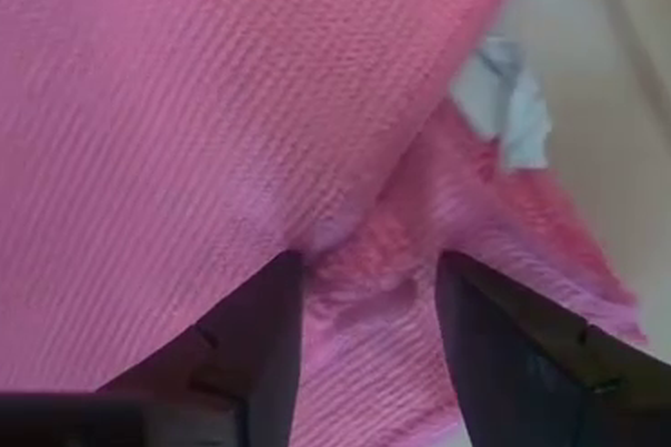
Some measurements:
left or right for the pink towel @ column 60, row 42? Left
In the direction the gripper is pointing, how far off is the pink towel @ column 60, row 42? 1.3 centimeters
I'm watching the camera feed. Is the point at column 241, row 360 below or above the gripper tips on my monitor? Below
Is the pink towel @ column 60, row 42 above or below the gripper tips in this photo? Above
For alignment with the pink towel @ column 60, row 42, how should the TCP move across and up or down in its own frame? Left: 5.7 centimeters; up: 4.0 centimeters
